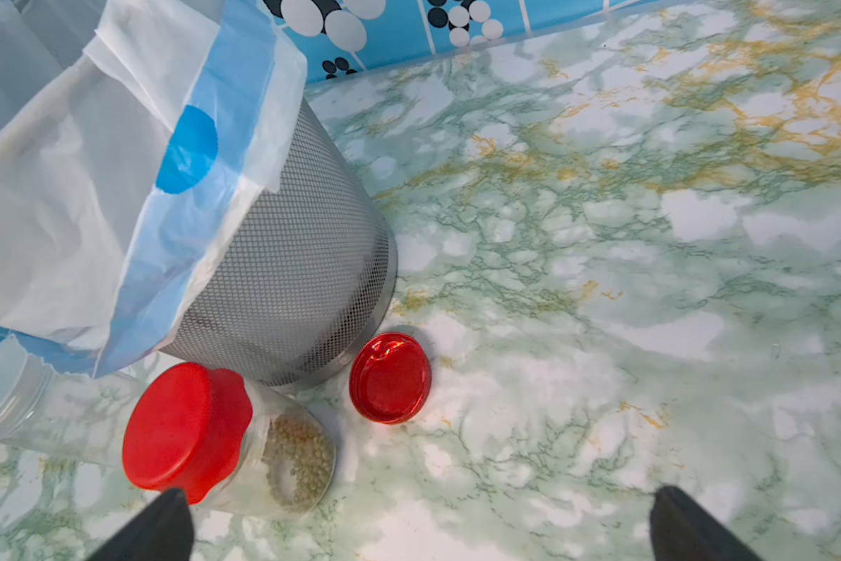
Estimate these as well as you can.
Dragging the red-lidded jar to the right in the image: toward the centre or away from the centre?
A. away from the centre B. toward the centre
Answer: B.
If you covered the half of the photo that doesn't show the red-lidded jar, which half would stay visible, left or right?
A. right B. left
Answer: B.
